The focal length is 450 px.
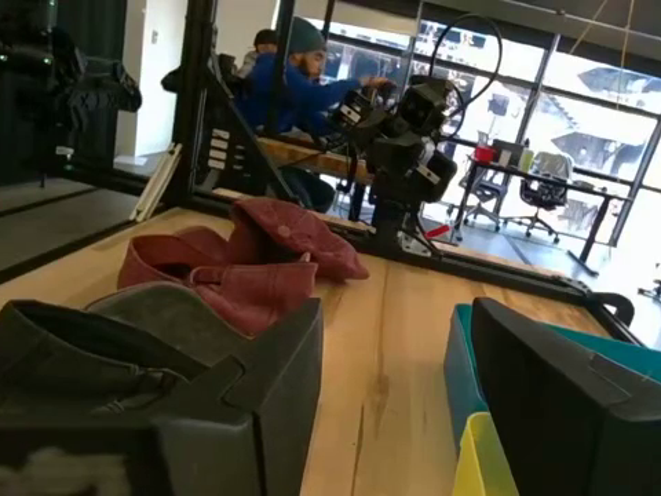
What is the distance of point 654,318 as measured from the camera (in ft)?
11.609

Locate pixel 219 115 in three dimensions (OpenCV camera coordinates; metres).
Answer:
(-0.186, -0.226, 0.774)

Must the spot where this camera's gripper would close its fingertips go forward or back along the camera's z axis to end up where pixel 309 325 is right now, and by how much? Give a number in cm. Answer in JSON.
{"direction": "back", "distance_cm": 2.0}

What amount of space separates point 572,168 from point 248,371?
448.6 centimetres

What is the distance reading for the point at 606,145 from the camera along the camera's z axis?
156.44 inches

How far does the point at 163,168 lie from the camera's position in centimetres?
74.0

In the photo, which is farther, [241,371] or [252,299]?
[252,299]

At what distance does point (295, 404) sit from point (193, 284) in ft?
1.451

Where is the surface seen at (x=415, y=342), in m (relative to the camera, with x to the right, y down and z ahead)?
(0.099, 0.109, 0.511)

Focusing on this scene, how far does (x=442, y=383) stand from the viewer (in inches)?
17.44

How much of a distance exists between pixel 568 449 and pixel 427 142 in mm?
545

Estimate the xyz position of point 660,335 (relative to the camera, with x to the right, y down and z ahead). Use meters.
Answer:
(2.537, 0.672, 3.228)

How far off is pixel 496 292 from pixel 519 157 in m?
3.579

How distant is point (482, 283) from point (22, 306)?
647 millimetres

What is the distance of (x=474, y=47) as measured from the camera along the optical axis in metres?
4.051

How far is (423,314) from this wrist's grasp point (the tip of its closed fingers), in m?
0.491

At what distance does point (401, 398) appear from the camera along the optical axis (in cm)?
40.6

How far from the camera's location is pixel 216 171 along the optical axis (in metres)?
0.846

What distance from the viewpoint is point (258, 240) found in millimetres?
575

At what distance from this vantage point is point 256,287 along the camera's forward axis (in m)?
0.495

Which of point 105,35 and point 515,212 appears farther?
point 515,212

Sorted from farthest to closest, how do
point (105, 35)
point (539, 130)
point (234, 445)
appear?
point (539, 130) → point (105, 35) → point (234, 445)

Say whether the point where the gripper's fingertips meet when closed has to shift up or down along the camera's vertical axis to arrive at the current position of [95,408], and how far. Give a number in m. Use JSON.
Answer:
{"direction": "down", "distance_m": 0.085}

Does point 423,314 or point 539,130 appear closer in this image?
point 423,314

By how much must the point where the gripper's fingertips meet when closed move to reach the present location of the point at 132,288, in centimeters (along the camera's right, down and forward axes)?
(-16.5, 1.2, 23.6)

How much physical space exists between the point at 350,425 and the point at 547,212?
4.386 m

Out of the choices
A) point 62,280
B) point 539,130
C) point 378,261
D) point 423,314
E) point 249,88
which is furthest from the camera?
point 539,130
